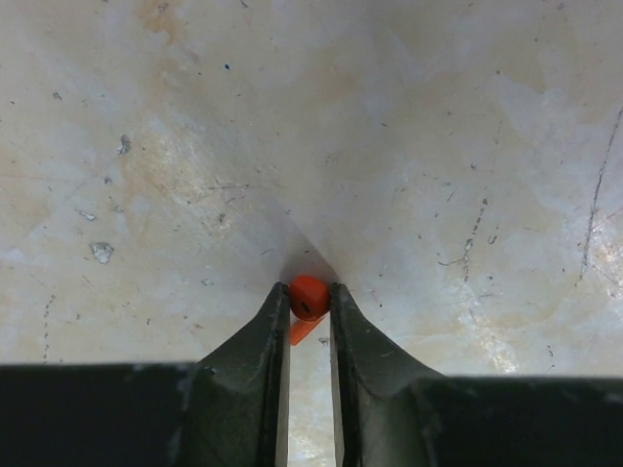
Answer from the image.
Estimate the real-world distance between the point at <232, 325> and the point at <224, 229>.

4.4 centimetres

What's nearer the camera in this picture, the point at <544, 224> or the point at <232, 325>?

the point at <544, 224>

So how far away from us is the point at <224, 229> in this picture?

14.0 centimetres

